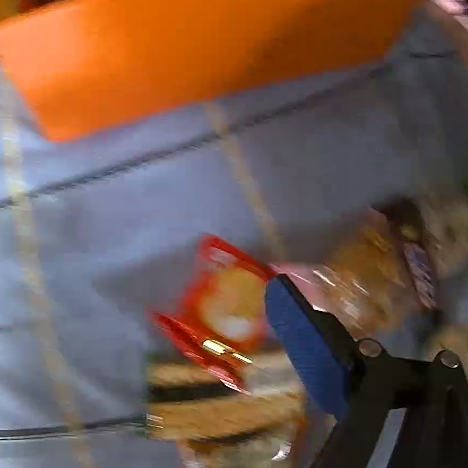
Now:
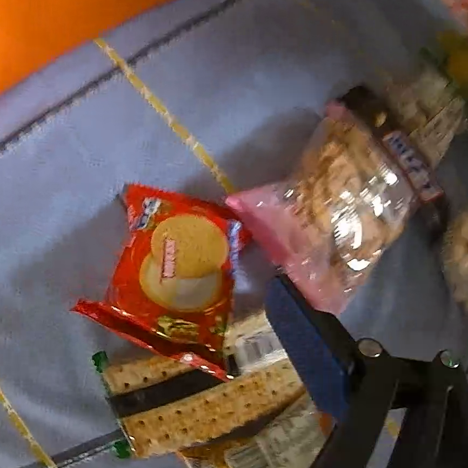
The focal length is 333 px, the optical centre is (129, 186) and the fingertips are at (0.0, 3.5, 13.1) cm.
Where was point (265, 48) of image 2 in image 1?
[340, 147]
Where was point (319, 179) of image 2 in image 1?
[344, 268]
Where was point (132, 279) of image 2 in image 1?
[192, 305]
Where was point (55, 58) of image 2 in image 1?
[170, 110]
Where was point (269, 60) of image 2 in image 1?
[341, 158]
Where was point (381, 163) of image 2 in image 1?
[397, 267]
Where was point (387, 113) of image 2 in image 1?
[416, 228]
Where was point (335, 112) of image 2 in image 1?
[375, 218]
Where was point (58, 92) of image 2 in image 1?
[167, 140]
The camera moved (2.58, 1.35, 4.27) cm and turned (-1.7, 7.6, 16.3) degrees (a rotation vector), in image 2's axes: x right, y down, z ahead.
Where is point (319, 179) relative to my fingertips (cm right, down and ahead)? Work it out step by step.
Same point in image 1: (344, 268)
Lens distortion: too large to triangulate
Depth ≈ 13.9 cm
Right of the camera ≈ 9.0 cm
Down from the camera ≈ -0.3 cm
Offset = (right, down, depth) − fingertips = (9.0, -0.3, 13.9) − (0.0, 3.5, 13.1) = (9.0, -3.8, 0.8) cm
Would the fingertips close on that exact spot? no
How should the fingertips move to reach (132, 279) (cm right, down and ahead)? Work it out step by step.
Same point in image 1: (192, 305)
Lens distortion: too large to triangulate
Depth ≈ 13.3 cm
Right of the camera = (x − centre x) × depth ÷ focal length = (132 − 129) × 13.3 ÷ 333 = 0.1 cm
Down from the camera = (y − centre y) × depth ÷ focal length = (279 − 186) × 13.3 ÷ 333 = 3.7 cm
Offset = (right, down, depth) − fingertips = (0.1, 3.7, 13.3) − (0.0, 3.5, 13.1) = (0.1, 0.2, 0.2) cm
Would the fingertips close on that exact spot? yes
